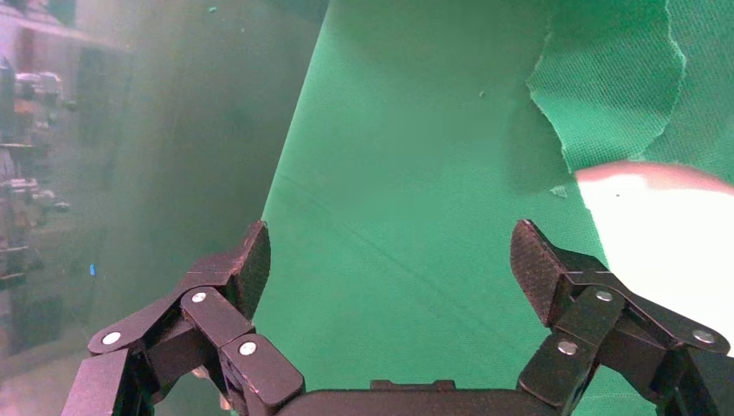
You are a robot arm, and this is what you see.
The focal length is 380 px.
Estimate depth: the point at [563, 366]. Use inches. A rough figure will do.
That's 3in.
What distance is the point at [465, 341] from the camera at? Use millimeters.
It's 257mm away.
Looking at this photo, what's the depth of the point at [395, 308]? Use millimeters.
Roughly 285mm from the viewpoint.
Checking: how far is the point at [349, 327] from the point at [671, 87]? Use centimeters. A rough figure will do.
My estimate is 26cm.
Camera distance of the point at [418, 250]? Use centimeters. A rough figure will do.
Somewhere near 27cm.
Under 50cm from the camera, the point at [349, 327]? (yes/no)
yes
